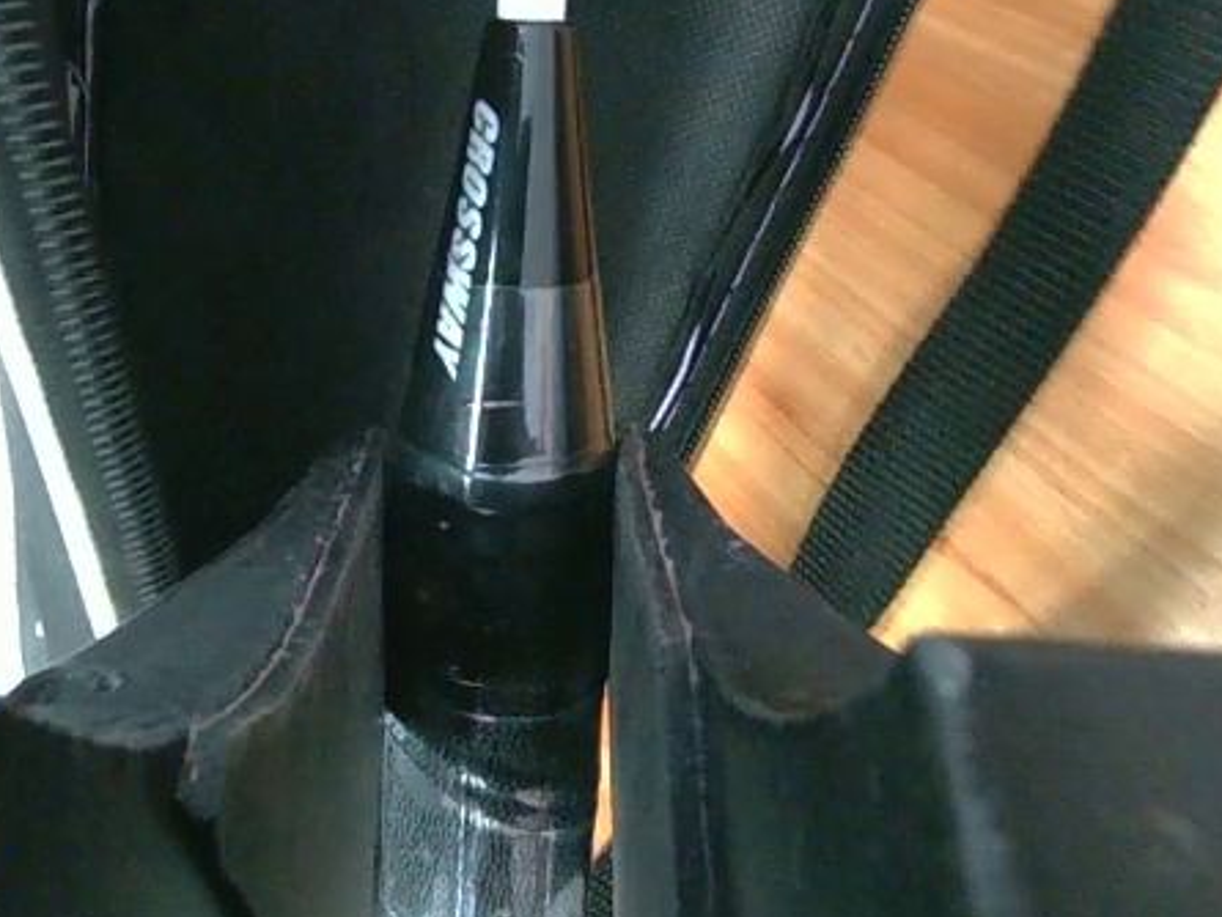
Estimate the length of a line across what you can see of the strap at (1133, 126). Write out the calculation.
Physical size ~ 1.7 cm
Edge pixels: (1074, 92), (1183, 154)
Apparent size = sqrt((1183 - 1074)**2 + (154 - 92)**2) = 125 px
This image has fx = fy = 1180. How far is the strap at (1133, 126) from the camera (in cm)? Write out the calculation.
Distance = focal length * physical size / apparent size = 1180 * 1.7 / 125 = 16.0 cm
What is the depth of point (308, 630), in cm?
8.5
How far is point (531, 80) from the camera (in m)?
0.11
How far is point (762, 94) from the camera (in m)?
0.21
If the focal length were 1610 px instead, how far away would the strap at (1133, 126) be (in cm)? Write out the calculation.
Distance = focal length * physical size / apparent size = 1610 * 1.7 / 125 = 21.9 cm
